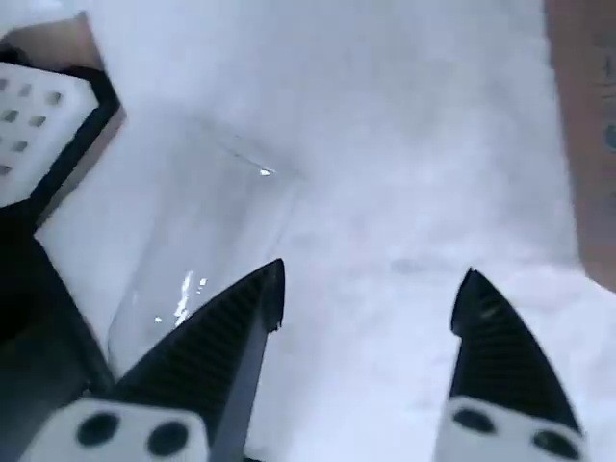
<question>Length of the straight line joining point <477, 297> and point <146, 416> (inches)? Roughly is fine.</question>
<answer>about 3 in</answer>
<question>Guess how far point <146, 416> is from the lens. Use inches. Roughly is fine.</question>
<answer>about 3 in</answer>
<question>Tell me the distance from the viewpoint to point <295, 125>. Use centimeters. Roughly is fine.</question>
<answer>about 17 cm</answer>
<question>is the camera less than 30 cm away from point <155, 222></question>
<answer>yes</answer>
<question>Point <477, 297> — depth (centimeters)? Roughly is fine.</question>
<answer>about 11 cm</answer>
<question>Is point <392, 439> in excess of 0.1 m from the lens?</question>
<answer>yes</answer>
